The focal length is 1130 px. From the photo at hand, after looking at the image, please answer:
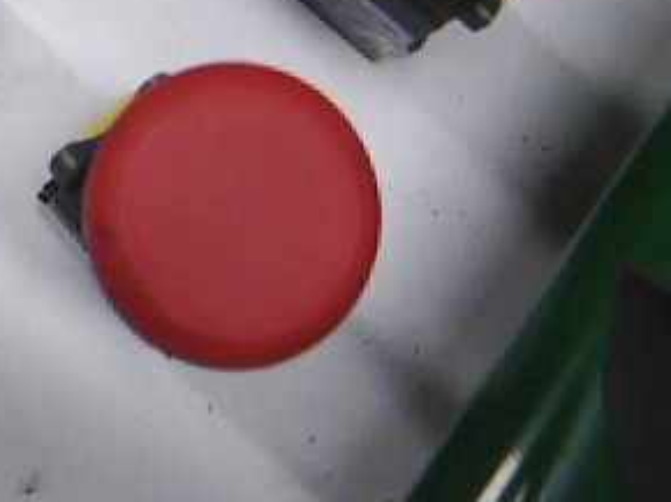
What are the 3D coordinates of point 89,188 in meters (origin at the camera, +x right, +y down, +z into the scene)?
(-0.031, -0.008, 0.139)

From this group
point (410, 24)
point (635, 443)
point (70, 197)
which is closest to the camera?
point (635, 443)

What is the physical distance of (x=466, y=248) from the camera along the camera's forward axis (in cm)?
23.1

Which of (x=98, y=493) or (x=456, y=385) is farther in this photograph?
(x=456, y=385)

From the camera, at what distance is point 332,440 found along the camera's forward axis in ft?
0.729

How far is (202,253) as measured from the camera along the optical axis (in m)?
0.140

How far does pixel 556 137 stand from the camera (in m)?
0.237

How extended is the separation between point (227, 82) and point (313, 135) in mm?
13

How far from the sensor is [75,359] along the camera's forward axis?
208mm

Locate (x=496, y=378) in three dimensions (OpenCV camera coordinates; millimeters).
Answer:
(22, 18, 167)

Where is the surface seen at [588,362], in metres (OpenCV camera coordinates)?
(0.034, 0.015, 0.163)

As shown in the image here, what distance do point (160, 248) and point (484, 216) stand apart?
10.7 cm

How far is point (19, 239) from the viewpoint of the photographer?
20.5 centimetres

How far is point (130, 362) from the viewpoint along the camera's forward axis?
0.692 feet

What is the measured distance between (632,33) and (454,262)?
2.49 inches

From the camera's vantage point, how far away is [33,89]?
0.206 meters

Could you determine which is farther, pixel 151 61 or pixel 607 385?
pixel 151 61

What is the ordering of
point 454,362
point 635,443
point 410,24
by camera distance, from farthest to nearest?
point 454,362, point 410,24, point 635,443

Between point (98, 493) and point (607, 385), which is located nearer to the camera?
point (607, 385)

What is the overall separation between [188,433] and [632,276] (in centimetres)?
12.2

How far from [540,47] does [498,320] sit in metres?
0.057

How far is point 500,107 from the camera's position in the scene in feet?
0.767

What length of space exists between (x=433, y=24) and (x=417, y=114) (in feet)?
0.118
